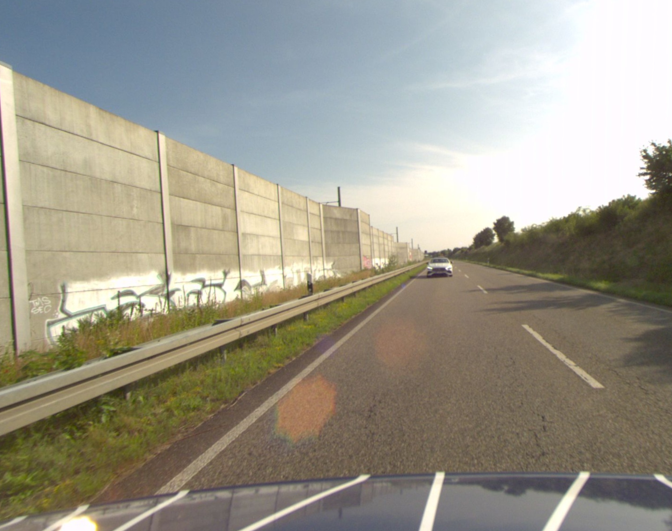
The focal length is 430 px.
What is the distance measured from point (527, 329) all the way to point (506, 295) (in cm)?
747

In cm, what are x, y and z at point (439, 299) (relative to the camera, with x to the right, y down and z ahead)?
(400, 131, 1567)

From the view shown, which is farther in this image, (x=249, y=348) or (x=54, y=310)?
(x=54, y=310)

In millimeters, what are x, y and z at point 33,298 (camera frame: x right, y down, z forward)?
(-6465, 723, 11591)

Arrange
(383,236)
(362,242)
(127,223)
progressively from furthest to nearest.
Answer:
(383,236) → (362,242) → (127,223)

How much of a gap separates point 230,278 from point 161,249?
437 centimetres

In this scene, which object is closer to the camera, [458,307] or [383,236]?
[458,307]

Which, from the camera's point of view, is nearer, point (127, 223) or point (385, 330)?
point (385, 330)

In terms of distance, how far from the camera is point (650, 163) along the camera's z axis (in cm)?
2092

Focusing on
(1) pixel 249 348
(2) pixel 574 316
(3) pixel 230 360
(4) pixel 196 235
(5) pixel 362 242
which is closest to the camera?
(3) pixel 230 360

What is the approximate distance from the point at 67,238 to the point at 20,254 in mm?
1327

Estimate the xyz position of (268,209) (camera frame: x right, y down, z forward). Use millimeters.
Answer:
(-3170, -2951, 23980)

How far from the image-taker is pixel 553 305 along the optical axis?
470 inches

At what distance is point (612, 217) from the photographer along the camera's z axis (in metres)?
27.1

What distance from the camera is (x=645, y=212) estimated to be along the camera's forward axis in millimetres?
24097

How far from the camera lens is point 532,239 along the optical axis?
154 feet

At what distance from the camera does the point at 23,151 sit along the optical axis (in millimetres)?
11612

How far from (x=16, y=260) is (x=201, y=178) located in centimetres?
799

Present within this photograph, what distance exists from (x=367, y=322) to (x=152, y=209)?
8449 millimetres

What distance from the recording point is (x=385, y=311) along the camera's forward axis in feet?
43.2

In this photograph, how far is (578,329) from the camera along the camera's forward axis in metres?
8.14

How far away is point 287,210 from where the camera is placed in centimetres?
2651

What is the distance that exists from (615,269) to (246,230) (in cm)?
1903
